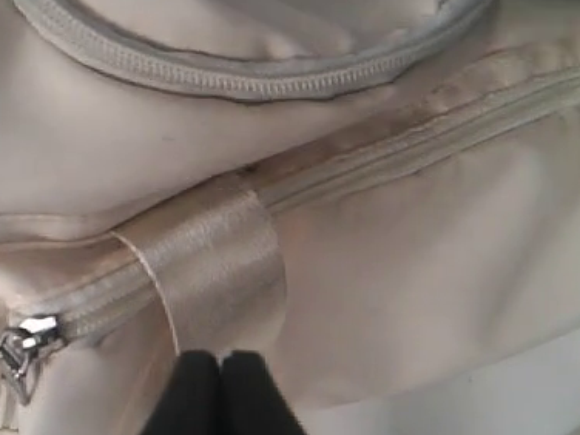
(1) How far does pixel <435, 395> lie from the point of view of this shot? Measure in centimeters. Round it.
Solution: 33 cm
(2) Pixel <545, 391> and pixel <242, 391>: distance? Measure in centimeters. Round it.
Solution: 27 cm
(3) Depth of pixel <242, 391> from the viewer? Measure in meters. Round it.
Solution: 0.10 m
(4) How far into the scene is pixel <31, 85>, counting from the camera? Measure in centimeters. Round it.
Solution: 15 cm
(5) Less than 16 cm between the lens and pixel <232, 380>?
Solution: yes
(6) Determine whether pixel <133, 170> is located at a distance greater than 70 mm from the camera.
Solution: yes
